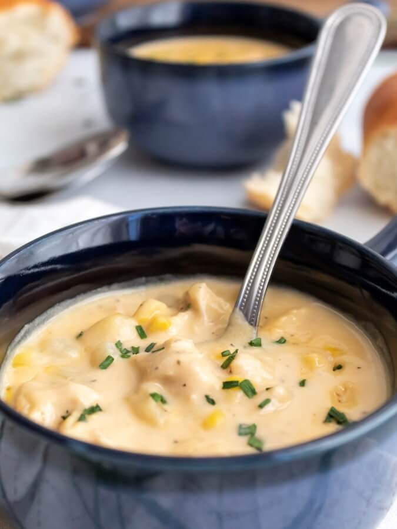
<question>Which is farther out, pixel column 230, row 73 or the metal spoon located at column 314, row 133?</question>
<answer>Pixel column 230, row 73</answer>
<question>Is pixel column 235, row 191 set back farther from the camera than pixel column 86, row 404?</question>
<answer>Yep</answer>
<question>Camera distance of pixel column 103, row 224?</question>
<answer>0.396 metres</answer>
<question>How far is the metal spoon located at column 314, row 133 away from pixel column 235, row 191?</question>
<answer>0.142 metres</answer>
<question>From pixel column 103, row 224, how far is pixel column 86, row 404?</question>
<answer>0.066 metres</answer>
